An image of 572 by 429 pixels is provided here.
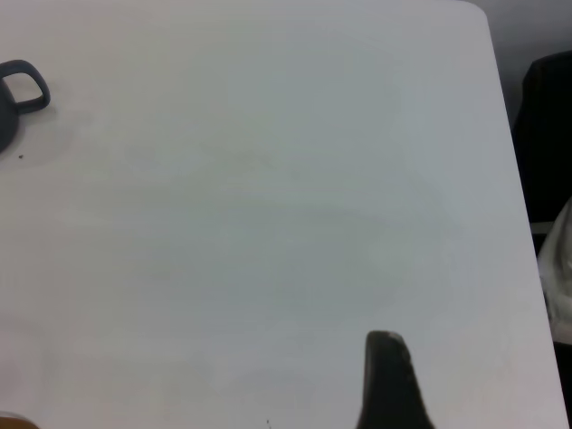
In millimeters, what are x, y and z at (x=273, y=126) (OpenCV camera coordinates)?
(-13, -93, 577)

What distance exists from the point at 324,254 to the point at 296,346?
0.09 meters

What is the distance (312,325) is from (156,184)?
202 millimetres

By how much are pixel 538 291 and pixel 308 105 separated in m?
0.29

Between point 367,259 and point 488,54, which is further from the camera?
point 488,54

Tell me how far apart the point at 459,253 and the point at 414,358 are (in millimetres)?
113

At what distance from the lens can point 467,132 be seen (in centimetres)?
59.1

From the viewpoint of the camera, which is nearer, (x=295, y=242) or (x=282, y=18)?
(x=295, y=242)

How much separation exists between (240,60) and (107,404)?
0.39m

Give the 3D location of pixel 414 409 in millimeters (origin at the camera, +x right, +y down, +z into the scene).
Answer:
(22, 33, 93)

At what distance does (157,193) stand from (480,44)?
0.42 m

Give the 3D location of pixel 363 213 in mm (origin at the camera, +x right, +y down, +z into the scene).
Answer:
(74, -1, 530)

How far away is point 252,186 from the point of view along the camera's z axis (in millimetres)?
537

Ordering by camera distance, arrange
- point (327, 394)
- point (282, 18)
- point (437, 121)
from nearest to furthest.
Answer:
point (327, 394) → point (437, 121) → point (282, 18)

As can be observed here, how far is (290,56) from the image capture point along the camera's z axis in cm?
63.1

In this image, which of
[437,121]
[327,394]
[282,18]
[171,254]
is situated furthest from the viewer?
[282,18]

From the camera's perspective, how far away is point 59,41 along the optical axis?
2.017ft

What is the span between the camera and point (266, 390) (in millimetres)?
440

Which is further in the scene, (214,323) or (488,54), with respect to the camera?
(488,54)

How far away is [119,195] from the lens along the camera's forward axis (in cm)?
52.1

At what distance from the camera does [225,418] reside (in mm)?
427

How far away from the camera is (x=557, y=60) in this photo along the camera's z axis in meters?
0.57

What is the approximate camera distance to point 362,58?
2.092ft
